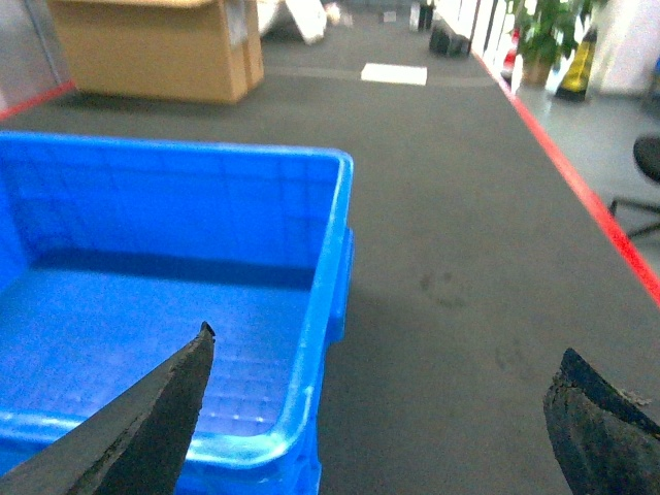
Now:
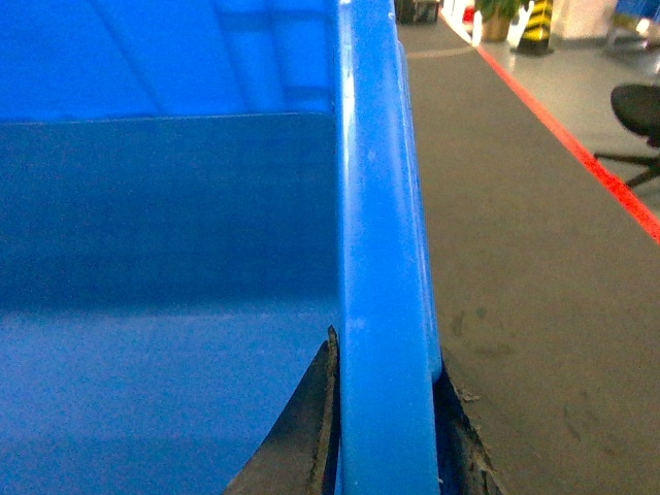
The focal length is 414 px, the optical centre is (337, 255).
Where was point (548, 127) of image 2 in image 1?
[546, 150]
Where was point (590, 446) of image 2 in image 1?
[510, 374]
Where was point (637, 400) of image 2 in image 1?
[559, 350]
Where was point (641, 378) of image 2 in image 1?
[567, 337]
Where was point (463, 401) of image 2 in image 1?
on the gripper
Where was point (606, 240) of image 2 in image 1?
[571, 240]
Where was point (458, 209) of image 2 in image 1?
[448, 203]
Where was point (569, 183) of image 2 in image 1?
[552, 194]
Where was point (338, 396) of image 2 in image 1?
on the gripper
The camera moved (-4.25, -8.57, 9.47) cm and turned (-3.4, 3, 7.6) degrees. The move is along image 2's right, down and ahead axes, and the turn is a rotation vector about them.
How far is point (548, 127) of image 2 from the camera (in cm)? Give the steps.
In image 1: (546, 150)
Lens distortion: small
Without the rotation = (546, 150) rotated by (3.4, -3, -7.6) degrees = (506, 101)
Shift in x = 506 − 548 = -42 px
Pixels from centre = 506 − 337 = 169 px
Depth = (focal length × move right − pixels from centre × move ahead) ÷ shift = (414 × (-4.25) − 169 × 9.47) ÷ (-42) = (-1759.5 − 1600.43) ÷ (-42) = -3359.93 ÷ (-42) = 80.0 cm
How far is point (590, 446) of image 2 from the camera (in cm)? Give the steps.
In image 1: (510, 374)
Lens distortion: small
Without the rotation = (510, 374) rotated by (3.4, -3, -7.6) degrees = (495, 324)
Shift in y = 324 − 446 = -122 px
Pixels from centre = 324 − 255 = 69 px
Depth = (focal length × move down − pixels from centre × move ahead) ÷ shift = (414 × (-8.57) − 69 × 9.47) ÷ (-122) = (-3547.98 − 653.43) ÷ (-122) = -4201.41 ÷ (-122) = 34.4 cm
